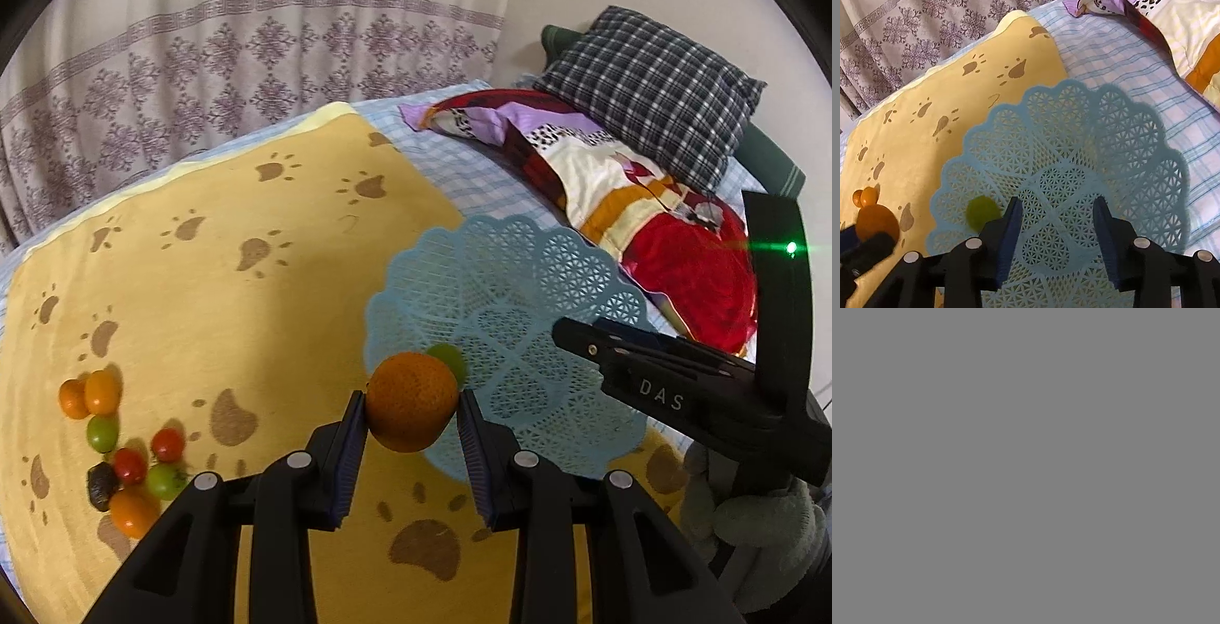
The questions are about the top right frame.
(1) Depth of the spot at (998, 207) from the viewer in centimetres?
Solution: 18.7
(2) How far back from the lens is the blue-and-white checked sheet at (1215, 172) in centimetres?
Solution: 13.4
(3) Please tell me the depth of the spot at (1177, 156) as seen from the camera. (Unit: centimetres)
Solution: 9.7
(4) Estimate, in the real 3D scene, the distance from the spot at (998, 207) to the blue-and-white checked sheet at (1215, 172). (Unit: centimetres)
Solution: 19.8
(5) Depth-wise, the spot at (1085, 151) or the spot at (1031, 143): which comes first?
Solution: spot at (1085, 151)
(6) Depth check: which is nearer the camera, the spot at (941, 115) or the spot at (1213, 91)?
Solution: spot at (1213, 91)
